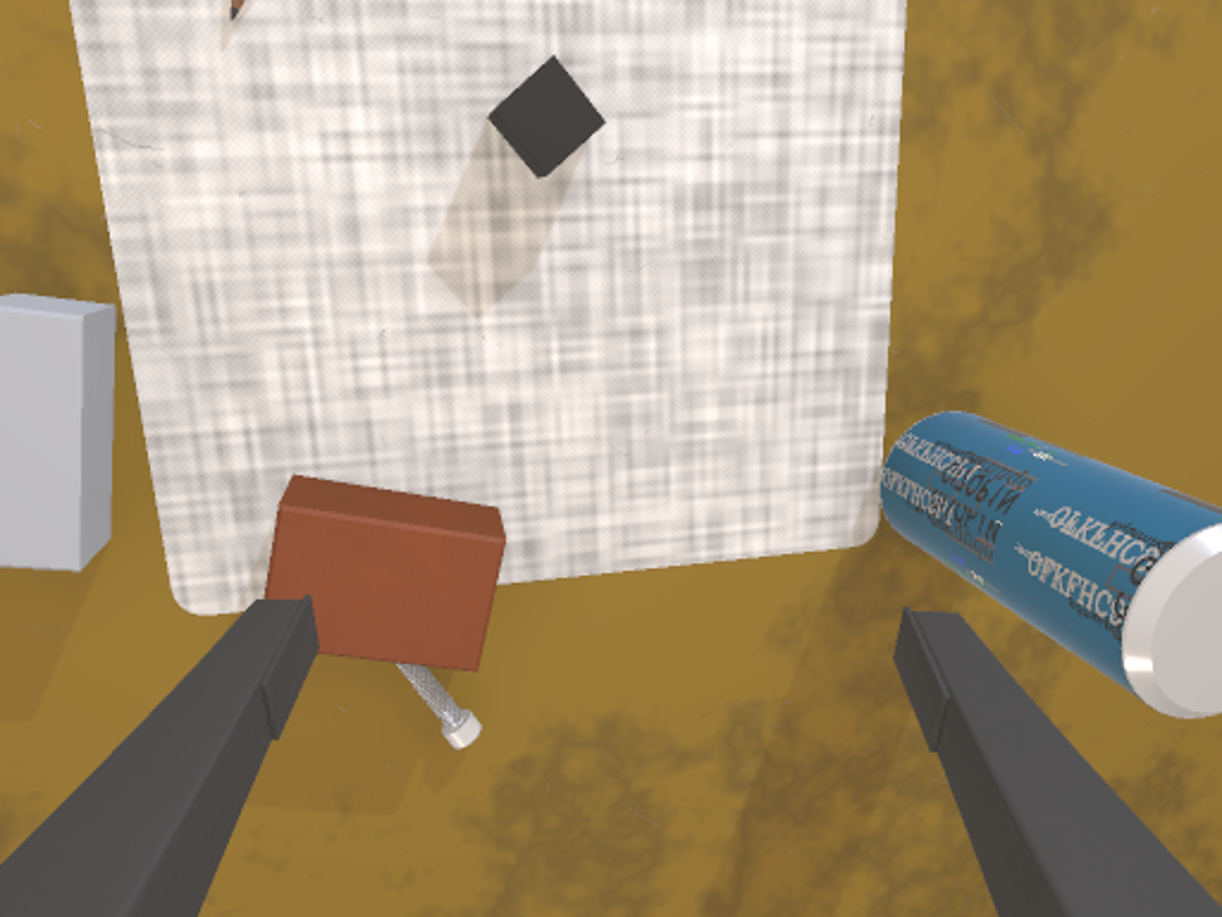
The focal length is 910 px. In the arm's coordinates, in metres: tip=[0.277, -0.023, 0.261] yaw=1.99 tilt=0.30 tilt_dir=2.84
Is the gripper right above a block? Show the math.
Block: pixel (387, 571)
Where the gripper would land: (503, 391)
Error right in the picture ~ -0.039 m
Error up in the picture ~ -0.049 m
Picture right, in the arm's axes = (cos(yaw), sin(yaw)) = (cos(1.99), sin(1.99)) = (-0.407, 0.913)
Picture up, in the arm's axes = (-sin(yaw), cos(yaw)) = (-0.913, -0.407)
Move = error right * picture right + error up * picture up = -0.039 * (-0.407, 0.913) + (-0.049) * (-0.913, -0.407) = (0.061, -0.016) m
Target = tip + move = (0.277, -0.023) + (0.061, -0.016) = (0.338, -0.039) m
Distance to move = sqrt(0.061**2 + (-0.016)**2) = 0.063 m
Lined up (within 0.02 m)? 0.063 >= 0.02, so no
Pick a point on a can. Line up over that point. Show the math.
Can: pixel (1070, 552)
Where the gripper would land: (503, 391)
Error right in the picture ~ 0.140 m
Error up in the picture ~ -0.026 m
Picture right, in the arm's axes = (cos(yaw), sin(yaw)) = (cos(1.99), sin(1.99)) = (-0.407, 0.913)
Picture up, in the arm's axes = (-sin(yaw), cos(yaw)) = (-0.913, -0.407)
Move = error right * picture right + error up * picture up = 0.140 * (-0.407, 0.913) + (-0.026) * (-0.913, -0.407) = (-0.033, 0.138) m
Target = tip + move = (0.277, -0.023) + (-0.033, 0.138) = (0.244, 0.115) m
Distance to move = sqrt((-0.033)**2 + 0.138**2) = 0.142 m
Lined up to begin with (within 0.02 m)? 0.142 >= 0.02, so no
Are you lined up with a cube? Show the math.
Cube: pixel (547, 118)
Where the gripper would land: (503, 391)
Error right in the picture ~ 0.011 m
Error up in the picture ~ 0.085 m
Picture right, in the arm's axes = (cos(yaw), sin(yaw)) = (cos(1.99), sin(1.99)) = (-0.407, 0.913)
Picture up, in the arm's axes = (-sin(yaw), cos(yaw)) = (-0.913, -0.407)
Move = error right * picture right + error up * picture up = 0.011 * (-0.407, 0.913) + 0.085 * (-0.913, -0.407) = (-0.082, -0.025) m
Target = tip + move = (0.277, -0.023) + (-0.082, -0.025) = (0.195, -0.048) m
Distance to move = sqrt((-0.082)**2 + (-0.025)**2) = 0.086 m
Lined up (within 0.02 m)? 0.086 >= 0.02, so no
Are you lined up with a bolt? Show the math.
Bolt: pixel (442, 705)
Where the gripper would land: (503, 391)
Error right in the picture ~ -0.024 m
Error up in the picture ~ -0.111 m
Picture right, in the arm's axes = (cos(yaw), sin(yaw)) = (cos(1.99), sin(1.99)) = (-0.407, 0.913)
Picture up, in the arm's axes = (-sin(yaw), cos(yaw)) = (-0.913, -0.407)
Move = error right * picture right + error up * picture up = -0.024 * (-0.407, 0.913) + (-0.111) * (-0.913, -0.407) = (0.111, 0.023) m
Target = tip + move = (0.277, -0.023) + (0.111, 0.023) = (0.388, 0.000) m
Distance to move = sqrt(0.111**2 + 0.023**2) = 0.113 m
Lined up (within 0.02 m)? 0.113 >= 0.02, so no
